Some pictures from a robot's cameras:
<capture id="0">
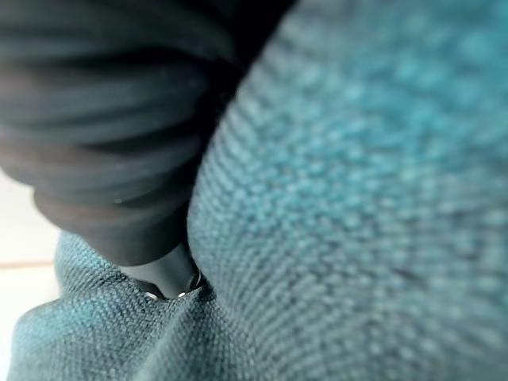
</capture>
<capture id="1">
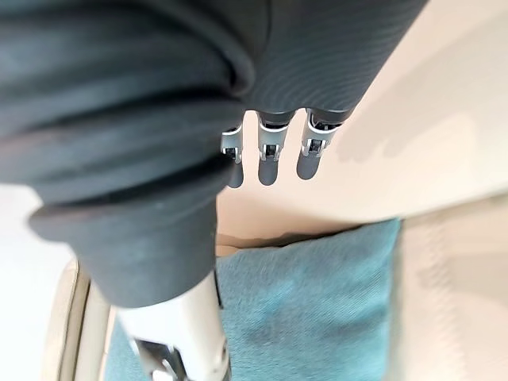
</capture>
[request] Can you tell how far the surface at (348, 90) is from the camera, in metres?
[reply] 0.077
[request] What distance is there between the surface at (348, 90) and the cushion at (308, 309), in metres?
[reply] 0.239
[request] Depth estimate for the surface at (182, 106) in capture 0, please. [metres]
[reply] 0.054
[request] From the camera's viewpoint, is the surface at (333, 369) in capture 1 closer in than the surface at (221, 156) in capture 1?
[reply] No.
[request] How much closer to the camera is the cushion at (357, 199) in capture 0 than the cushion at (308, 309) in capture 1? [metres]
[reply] 0.213
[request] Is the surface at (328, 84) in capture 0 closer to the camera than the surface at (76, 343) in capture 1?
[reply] Yes.
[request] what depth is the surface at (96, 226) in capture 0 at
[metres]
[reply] 0.060
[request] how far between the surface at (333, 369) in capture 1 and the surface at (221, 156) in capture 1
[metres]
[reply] 0.263
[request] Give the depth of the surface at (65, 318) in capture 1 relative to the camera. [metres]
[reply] 0.483
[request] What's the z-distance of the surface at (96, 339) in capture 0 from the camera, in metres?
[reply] 0.075
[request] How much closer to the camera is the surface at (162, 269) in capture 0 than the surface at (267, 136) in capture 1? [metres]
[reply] 0.071
